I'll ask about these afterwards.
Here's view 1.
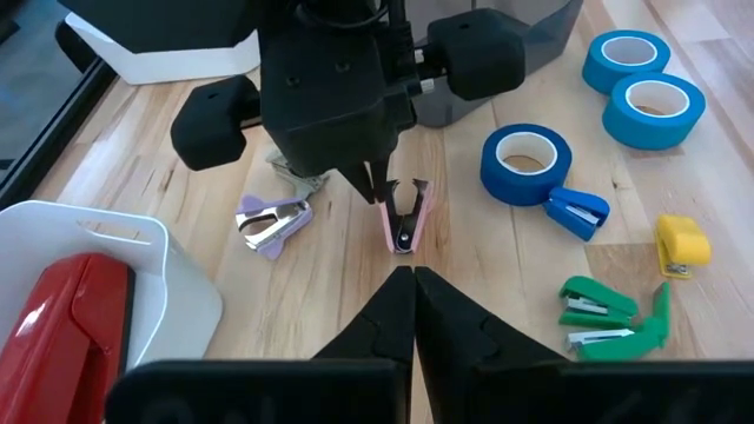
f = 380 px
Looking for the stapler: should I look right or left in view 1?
left
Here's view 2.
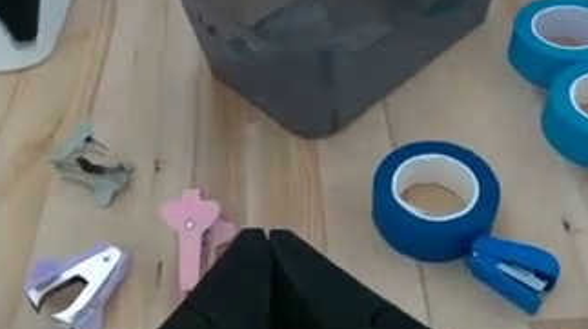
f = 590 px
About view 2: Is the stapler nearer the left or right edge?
right
